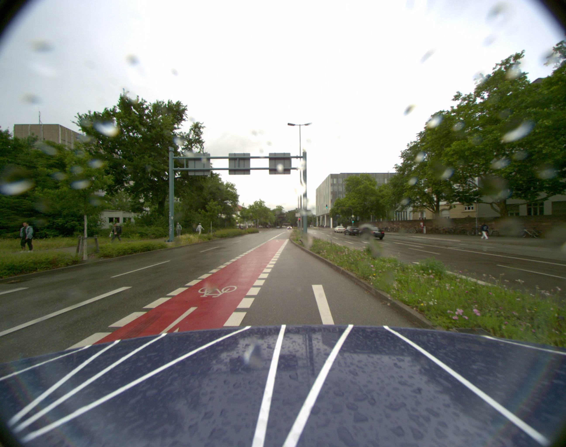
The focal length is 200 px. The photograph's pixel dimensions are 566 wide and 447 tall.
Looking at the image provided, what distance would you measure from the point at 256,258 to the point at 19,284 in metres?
8.10

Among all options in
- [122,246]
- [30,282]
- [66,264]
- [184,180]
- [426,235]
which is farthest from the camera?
[184,180]

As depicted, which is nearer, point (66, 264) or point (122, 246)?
point (66, 264)

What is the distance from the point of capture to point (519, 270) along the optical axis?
724 centimetres

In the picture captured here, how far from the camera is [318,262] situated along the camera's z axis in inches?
330

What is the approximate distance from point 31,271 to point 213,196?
35199 mm

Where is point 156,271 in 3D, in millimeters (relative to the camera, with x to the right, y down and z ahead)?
(-4996, 1790, 7760)

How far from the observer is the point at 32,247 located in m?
11.2

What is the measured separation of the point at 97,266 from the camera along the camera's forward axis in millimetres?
8979

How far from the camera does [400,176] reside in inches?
1200

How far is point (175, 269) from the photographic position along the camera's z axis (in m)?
8.06

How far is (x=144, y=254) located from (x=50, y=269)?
4310 millimetres

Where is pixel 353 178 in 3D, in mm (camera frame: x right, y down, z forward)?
(19326, -13298, 55649)

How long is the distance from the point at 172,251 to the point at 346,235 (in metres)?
24.3

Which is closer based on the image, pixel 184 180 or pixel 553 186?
pixel 553 186

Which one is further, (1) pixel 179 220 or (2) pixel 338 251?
(1) pixel 179 220

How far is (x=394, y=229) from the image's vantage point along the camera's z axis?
37.4 m

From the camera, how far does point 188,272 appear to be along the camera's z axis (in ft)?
24.4

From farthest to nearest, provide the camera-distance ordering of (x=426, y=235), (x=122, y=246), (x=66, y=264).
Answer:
(x=426, y=235)
(x=122, y=246)
(x=66, y=264)

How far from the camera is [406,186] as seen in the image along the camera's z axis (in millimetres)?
25356

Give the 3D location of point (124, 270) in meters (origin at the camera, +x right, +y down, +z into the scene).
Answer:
(-6.52, 1.82, 8.10)

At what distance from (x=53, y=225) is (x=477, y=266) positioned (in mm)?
27208

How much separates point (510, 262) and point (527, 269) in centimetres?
193
